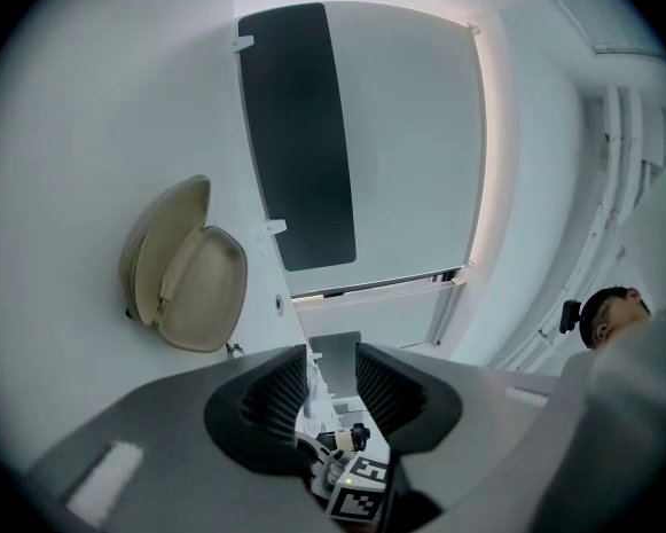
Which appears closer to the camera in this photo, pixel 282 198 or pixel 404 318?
pixel 282 198

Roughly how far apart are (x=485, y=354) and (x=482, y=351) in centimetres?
25.0

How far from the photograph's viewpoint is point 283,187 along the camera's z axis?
1.416 ft

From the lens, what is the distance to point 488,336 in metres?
1.145

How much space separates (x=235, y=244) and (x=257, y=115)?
368mm

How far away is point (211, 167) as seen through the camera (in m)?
0.232

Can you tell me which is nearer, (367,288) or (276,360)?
(276,360)

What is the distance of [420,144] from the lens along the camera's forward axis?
1.779 ft

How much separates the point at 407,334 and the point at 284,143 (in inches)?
54.09

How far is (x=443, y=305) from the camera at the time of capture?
1.087 meters

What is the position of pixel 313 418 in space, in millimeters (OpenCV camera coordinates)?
(-78, 589, 544)

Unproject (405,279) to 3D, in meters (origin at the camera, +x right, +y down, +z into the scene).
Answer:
(0.394, 0.070, 0.902)

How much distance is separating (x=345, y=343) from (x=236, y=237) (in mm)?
658

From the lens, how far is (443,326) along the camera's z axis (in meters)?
1.205

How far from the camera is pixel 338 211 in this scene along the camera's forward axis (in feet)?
1.548

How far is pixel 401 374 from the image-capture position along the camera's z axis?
0.208 feet

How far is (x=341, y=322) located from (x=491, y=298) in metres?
0.966

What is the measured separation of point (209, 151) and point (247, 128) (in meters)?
0.209

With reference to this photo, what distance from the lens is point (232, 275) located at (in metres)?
0.228

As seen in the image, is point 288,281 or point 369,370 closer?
point 369,370

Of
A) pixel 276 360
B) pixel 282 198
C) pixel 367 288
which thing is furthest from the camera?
pixel 367 288

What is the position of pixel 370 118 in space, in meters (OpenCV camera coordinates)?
(0.130, -0.520, 0.488)

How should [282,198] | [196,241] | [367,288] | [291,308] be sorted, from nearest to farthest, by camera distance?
[196,241] → [282,198] → [291,308] → [367,288]
